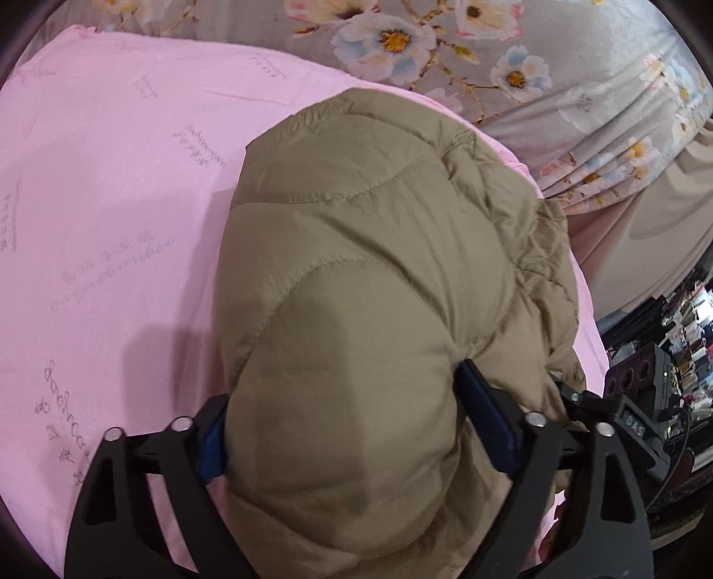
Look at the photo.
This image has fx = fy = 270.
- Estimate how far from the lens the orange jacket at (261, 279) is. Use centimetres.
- Not found.
